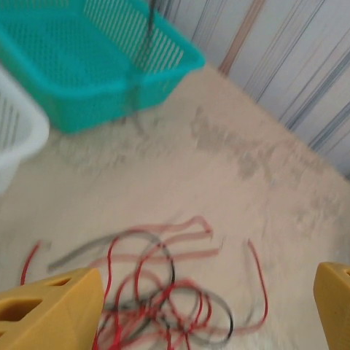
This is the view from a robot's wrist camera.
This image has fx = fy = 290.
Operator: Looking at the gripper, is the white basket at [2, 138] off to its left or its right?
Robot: left
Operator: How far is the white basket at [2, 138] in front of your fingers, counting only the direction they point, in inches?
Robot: 8.2
